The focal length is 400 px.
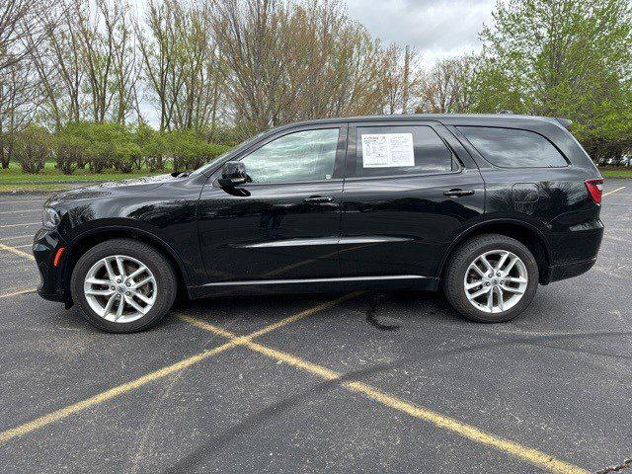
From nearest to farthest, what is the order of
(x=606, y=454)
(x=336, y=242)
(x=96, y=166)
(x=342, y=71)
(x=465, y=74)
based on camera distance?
(x=606, y=454) → (x=336, y=242) → (x=342, y=71) → (x=96, y=166) → (x=465, y=74)

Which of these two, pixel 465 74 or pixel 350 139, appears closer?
pixel 350 139

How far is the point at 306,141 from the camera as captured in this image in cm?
346

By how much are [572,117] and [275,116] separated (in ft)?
65.2

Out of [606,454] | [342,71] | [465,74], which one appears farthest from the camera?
[465,74]

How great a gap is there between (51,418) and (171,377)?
0.67 m

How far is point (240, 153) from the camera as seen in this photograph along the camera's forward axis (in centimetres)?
338

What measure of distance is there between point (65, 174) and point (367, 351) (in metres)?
22.5

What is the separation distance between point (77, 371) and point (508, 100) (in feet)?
92.5

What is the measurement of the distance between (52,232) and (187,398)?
72.7 inches

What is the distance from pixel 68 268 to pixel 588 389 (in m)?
3.88

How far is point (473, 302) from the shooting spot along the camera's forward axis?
3473 mm

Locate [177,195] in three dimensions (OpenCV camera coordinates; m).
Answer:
(-1.13, -0.34, 3.26)

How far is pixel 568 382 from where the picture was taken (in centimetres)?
257

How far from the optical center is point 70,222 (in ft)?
10.4

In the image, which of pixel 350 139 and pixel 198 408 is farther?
pixel 350 139

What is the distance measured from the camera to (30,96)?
1697 cm

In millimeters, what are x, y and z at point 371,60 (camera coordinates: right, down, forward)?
(3042, -9610, 21781)

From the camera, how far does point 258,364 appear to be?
281 centimetres

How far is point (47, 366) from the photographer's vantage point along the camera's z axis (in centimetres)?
280

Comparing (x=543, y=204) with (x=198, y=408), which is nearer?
(x=198, y=408)

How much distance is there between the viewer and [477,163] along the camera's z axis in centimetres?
346

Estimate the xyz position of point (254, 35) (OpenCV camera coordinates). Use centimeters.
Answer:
(-208, -680, 1345)
